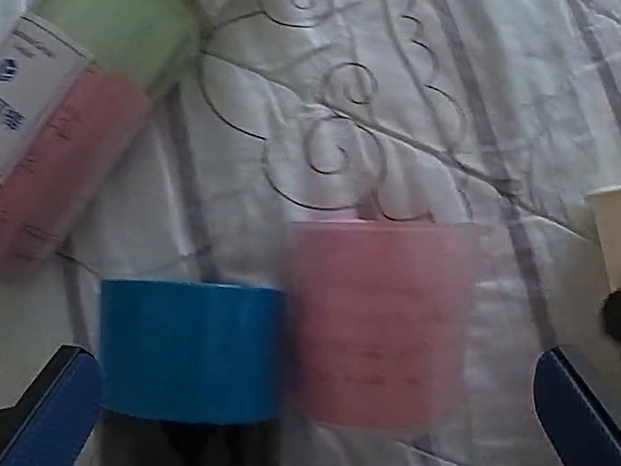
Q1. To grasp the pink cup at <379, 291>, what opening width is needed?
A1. 5.7 cm.

